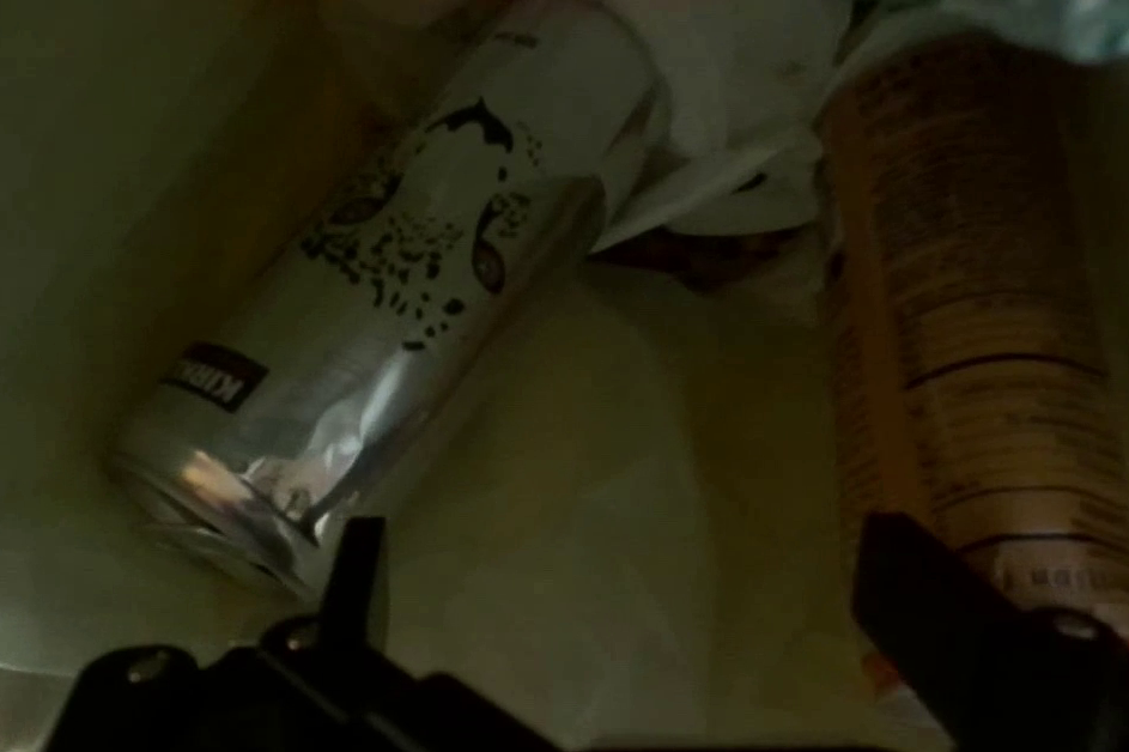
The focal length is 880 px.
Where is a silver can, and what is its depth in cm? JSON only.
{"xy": [290, 408], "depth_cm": 16.7}
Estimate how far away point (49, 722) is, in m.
0.161
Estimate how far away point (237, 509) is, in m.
0.165
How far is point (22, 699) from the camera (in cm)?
15.7
